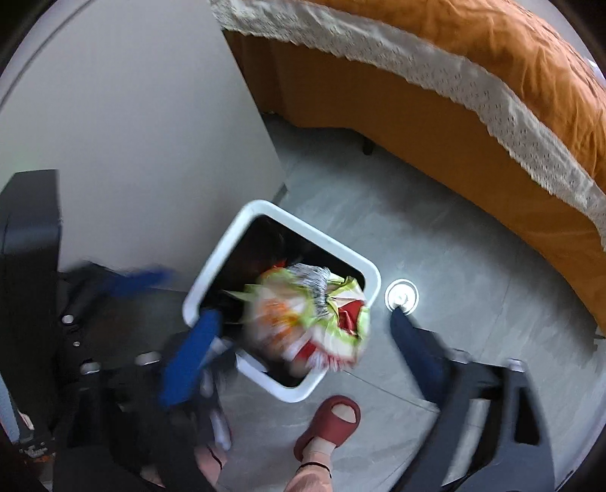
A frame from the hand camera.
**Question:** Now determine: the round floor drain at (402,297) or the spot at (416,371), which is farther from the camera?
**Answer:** the round floor drain at (402,297)

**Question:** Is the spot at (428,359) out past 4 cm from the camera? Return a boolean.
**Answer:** true

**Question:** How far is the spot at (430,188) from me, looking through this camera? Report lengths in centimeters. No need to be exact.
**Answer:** roughly 59 cm

